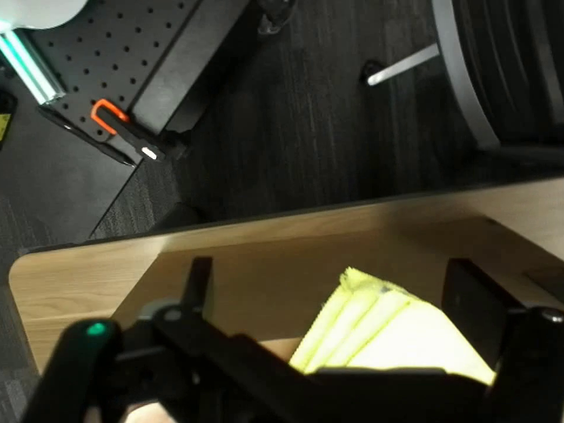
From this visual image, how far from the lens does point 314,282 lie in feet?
1.526

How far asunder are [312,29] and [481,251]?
959 millimetres

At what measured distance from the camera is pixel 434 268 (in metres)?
0.464

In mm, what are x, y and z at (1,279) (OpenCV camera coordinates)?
(-995, 244, 1458)

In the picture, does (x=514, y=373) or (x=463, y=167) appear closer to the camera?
(x=514, y=373)

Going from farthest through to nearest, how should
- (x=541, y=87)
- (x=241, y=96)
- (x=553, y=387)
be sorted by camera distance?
(x=241, y=96) > (x=541, y=87) > (x=553, y=387)

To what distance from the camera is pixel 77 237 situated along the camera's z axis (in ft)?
1.891

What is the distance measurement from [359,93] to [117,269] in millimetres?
926

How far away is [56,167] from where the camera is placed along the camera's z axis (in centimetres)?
54.8

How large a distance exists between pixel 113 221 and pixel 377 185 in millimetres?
873

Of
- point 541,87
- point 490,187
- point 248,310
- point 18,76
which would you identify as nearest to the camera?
point 248,310

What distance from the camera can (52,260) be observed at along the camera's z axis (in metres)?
0.634

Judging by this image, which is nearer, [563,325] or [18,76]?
[563,325]

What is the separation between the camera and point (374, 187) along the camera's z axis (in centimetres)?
137.3

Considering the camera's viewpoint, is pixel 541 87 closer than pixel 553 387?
No

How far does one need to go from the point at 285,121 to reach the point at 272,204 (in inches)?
10.39

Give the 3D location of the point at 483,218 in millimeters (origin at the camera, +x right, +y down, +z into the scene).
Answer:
(265, 9, 593)

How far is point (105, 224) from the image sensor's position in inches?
56.00

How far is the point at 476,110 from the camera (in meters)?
0.787

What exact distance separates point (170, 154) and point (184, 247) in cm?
15.9

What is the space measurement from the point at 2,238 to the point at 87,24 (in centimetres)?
122.5

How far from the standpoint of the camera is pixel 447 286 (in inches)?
6.41

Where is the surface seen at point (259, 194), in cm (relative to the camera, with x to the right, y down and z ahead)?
(-7.2, -5.4, 138.2)
